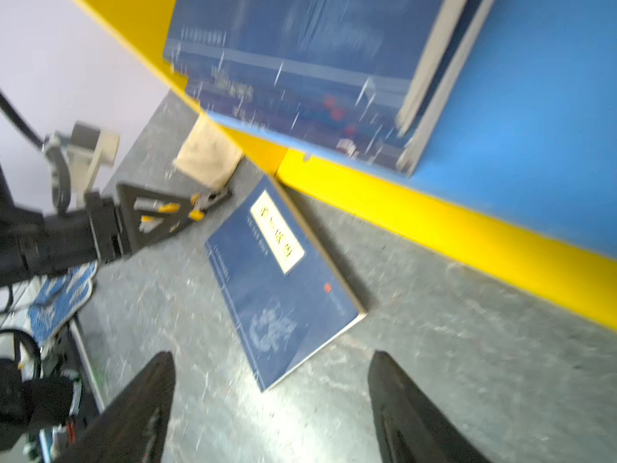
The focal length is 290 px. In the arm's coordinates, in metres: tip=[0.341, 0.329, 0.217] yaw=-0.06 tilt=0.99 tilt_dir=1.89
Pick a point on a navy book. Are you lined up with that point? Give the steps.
Navy book: pixel (293, 304)
Where the gripper would land if lowered straight down: (379, 349)
Error right in the image ≈ -0.077 m
Error up in the image ≈ 0.039 m
Image right, in the arm's axes = (cos(yaw), sin(yaw)) = (cos(-0.06), sin(-0.06)) = (0.998, -0.060)
Image up, in the arm's axes = (-sin(yaw), cos(yaw)) = (0.060, 0.998)
Move = error right · image right + error up · image up = -0.077 · (0.998, -0.060) + 0.039 · (0.060, 0.998) = (-0.075, 0.044) m
Target = tip + move = (0.341, 0.329) + (-0.075, 0.044) = (0.266, 0.373) m
Distance to move = √((-0.075)² + 0.044²) = 0.087 m
Lined up (within 0.02 m)? 0.087 ≥ 0.02, so no
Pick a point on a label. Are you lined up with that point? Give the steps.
Label: pixel (287, 250)
Where the gripper would land if lowered straight down: (379, 349)
Error right in the image ≈ -0.080 m
Error up in the image ≈ 0.092 m
Image right, in the arm's axes = (cos(yaw), sin(yaw)) = (cos(-0.06), sin(-0.06)) = (0.998, -0.060)
Image up, in the arm's axes = (-sin(yaw), cos(yaw)) = (0.060, 0.998)
Move = error right · image right + error up · image up = -0.080 · (0.998, -0.060) + 0.092 · (0.060, 0.998) = (-0.074, 0.097) m
Target = tip + move = (0.341, 0.329) + (-0.074, 0.097) = (0.267, 0.426) m
Distance to move = √((-0.074)² + 0.097²) = 0.122 m
Lined up (within 0.02 m)? 0.122 ≥ 0.02, so no
